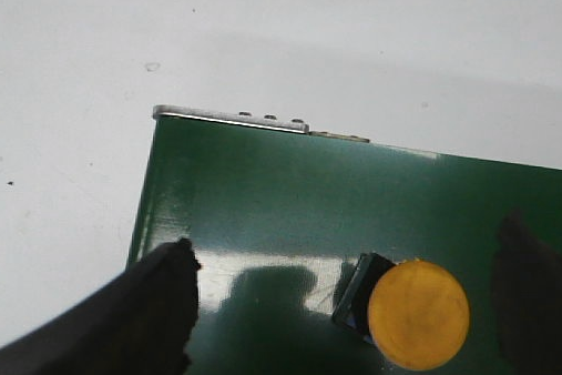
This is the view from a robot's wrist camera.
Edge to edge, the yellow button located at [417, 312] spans 1.4 in.
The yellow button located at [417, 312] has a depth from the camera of 7.4 in.
